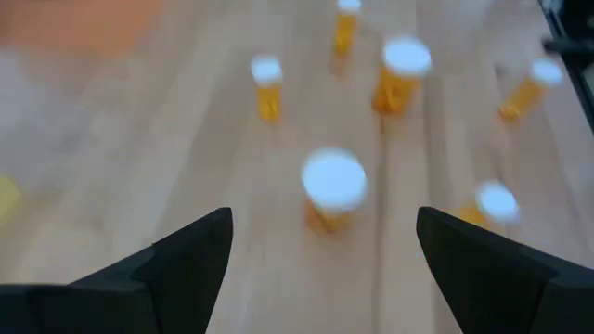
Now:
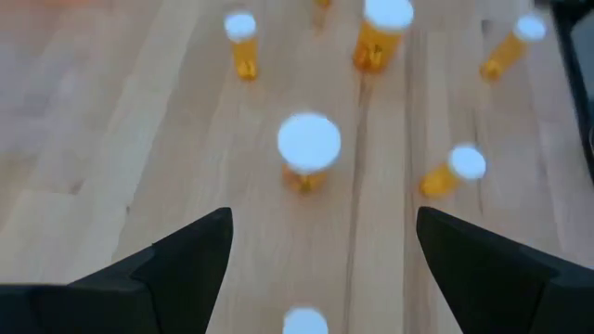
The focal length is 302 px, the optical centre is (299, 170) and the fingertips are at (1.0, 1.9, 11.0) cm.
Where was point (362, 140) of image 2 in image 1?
[384, 180]
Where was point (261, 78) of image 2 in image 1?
[283, 120]
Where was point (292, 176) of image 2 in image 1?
[314, 215]
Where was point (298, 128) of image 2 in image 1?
[323, 165]
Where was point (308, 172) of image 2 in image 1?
[331, 211]
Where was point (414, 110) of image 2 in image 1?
[434, 152]
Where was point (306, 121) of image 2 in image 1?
[332, 156]
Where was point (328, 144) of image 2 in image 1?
[352, 179]
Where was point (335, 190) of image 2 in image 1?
[358, 234]
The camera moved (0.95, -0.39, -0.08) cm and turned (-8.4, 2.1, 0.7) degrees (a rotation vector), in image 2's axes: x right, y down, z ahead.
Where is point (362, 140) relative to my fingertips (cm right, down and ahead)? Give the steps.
In image 1: (384, 180)
Lens distortion: small
Corrected for the turn = (384, 180) rotated by (8.4, -2.1, -0.7) degrees = (372, 135)
Disparity in x = 372 − 362 = 10 px
Pixels from centre = 372 − 299 = 73 px
Depth = (focal length × move right − pixels from centre × move ahead) ÷ disparity = (302 × 0.95 − 73 × (-0.08)) ÷ 10 = (286.9 − (-5.84)) ÷ 10 = 292.74 ÷ 10 = 29.3 cm
Right of the camera = (x − centre x) × depth ÷ focal length = (362 − 299) × 29.3 ÷ 302 = 6.1 cm
Down from the camera = (y − centre y) × depth ÷ focal length = (140 − 170) × 29.3 ÷ 302 = -2.9 cm
Offset = (right, down, depth) − fingertips = (6.1, -2.9, 29.3) − (1.0, 1.9, 11.0) = (5.1, -4.8, 18.3) cm
If I closed now, would that point be between the fingertips? no
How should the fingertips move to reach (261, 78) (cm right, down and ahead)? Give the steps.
In image 1: (283, 120)
Lens distortion: small
Corrected for the turn = (283, 120) rotated by (8.4, -2.1, -0.7) degrees = (270, 73)
Disparity in x = 270 − 261 = 9 px, too small to triangulate
Depth ≈ 30.9 cm
Right of the camera = (x − centre x) × depth ÷ focal length = (261 − 299) × 30.9 ÷ 302 = -3.9 cm
Down from the camera = (y − centre y) × depth ÷ focal length = (78 − 170) × 30.9 ÷ 302 = -9.4 cm
Offset = (right, down, depth) − fingertips = (-3.9, -9.4, 30.9) − (1.0, 1.9, 11.0) = (-4.9, -11.3, 19.9) cm
If I closed now, would that point be between the fingertips? no
